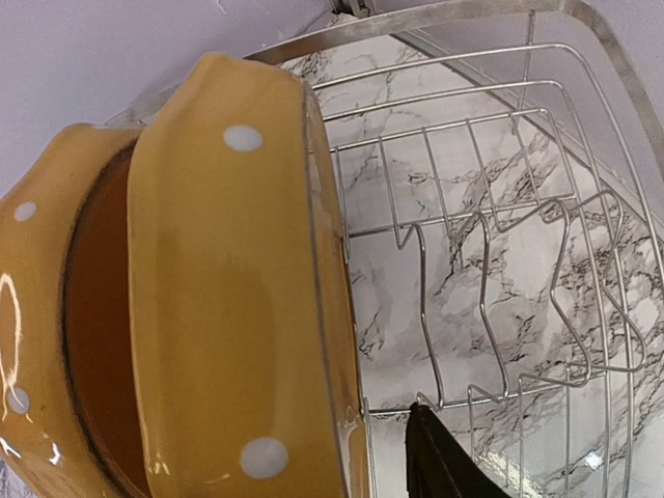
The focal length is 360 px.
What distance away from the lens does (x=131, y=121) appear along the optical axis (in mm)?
262

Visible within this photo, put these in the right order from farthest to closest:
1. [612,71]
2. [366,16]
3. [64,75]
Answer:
[366,16] → [64,75] → [612,71]

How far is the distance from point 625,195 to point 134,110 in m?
0.387

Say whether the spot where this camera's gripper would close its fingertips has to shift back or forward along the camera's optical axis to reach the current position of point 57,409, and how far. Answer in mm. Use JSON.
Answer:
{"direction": "back", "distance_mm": 33}

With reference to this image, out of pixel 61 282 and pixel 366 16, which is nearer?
pixel 61 282

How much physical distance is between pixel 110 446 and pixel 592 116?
0.314 m

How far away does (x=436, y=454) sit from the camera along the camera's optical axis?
2.62 inches

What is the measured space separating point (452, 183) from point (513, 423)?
167 millimetres

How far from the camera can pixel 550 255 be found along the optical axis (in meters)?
0.203

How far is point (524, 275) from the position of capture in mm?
206

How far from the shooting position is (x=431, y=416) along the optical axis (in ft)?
0.271

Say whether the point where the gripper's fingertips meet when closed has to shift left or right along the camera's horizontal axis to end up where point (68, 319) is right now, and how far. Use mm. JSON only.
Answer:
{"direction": "left", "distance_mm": 61}

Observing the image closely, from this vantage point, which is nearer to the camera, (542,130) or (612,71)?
(612,71)

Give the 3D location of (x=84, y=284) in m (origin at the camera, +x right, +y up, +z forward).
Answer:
(-0.058, -0.009, 0.074)

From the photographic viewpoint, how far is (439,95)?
24.7 centimetres

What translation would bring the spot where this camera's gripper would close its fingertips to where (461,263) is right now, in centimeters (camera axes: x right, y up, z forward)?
(8.8, 4.1, 12.7)

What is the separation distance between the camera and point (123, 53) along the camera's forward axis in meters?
0.216

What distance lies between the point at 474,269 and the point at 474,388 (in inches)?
3.03

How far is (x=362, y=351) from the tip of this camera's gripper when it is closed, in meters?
0.139

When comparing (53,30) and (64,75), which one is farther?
(64,75)

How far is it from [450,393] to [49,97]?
0.348 meters

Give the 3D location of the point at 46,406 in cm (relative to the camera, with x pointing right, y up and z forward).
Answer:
(-6.3, -3.6, 5.9)

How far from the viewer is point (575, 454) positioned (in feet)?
0.556

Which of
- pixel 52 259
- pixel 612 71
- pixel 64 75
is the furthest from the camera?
pixel 64 75

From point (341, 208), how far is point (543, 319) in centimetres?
15.8

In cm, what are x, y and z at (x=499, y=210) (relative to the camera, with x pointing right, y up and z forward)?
(11.7, 2.4, 21.9)

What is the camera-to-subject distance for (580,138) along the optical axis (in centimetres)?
20.7
